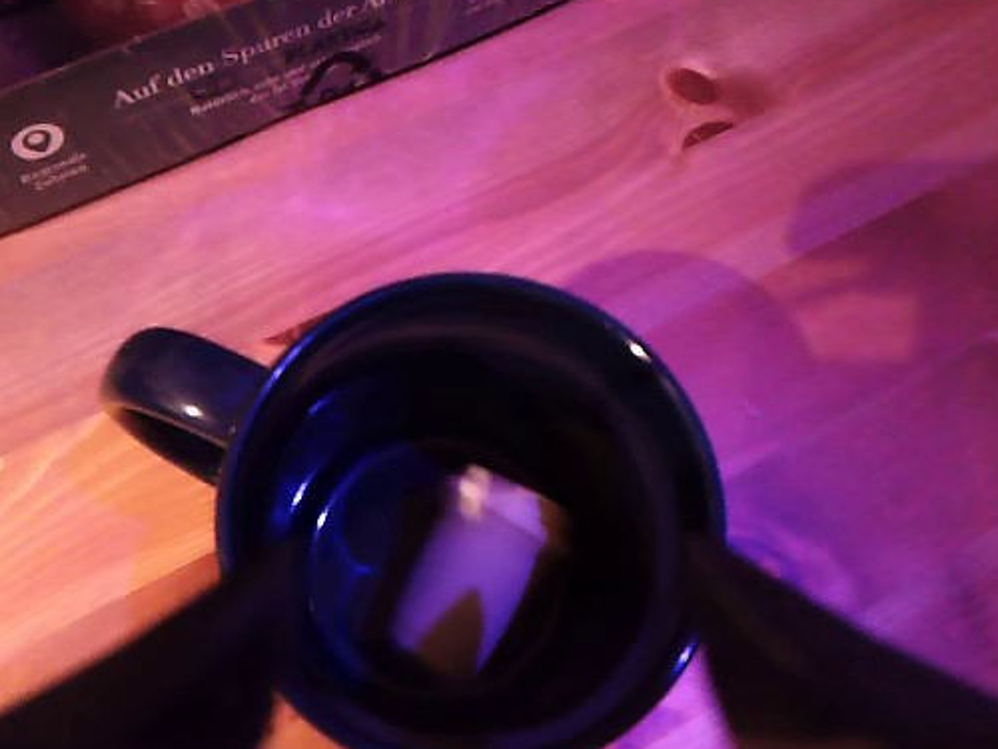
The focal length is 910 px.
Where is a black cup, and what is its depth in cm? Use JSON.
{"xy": [442, 380], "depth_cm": 19.7}
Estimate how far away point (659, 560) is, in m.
0.156
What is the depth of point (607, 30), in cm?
29.3
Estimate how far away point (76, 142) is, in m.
0.232
